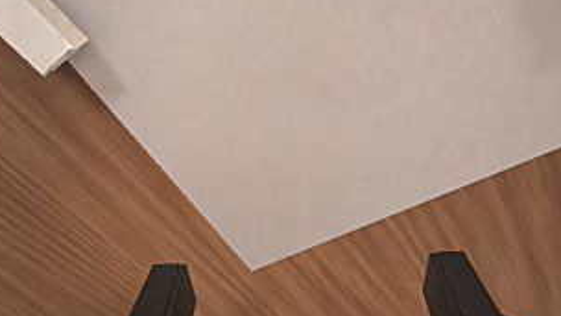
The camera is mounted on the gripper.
viewer distance to the block at (24, 17) ... 8.4 inches
distance camera to the spot at pixel (493, 294) ... 12.9 inches
the spot at pixel (181, 217) vs the spot at pixel (95, 43) closest ... the spot at pixel (95, 43)
the spot at pixel (484, 135) camera depth ... 10.1 inches
viewer distance to the spot at pixel (288, 85) ... 9.7 inches
the spot at pixel (355, 257) depth ... 12.3 inches
distance from the spot at pixel (464, 130) to the block at (24, 17) ... 9.5 inches
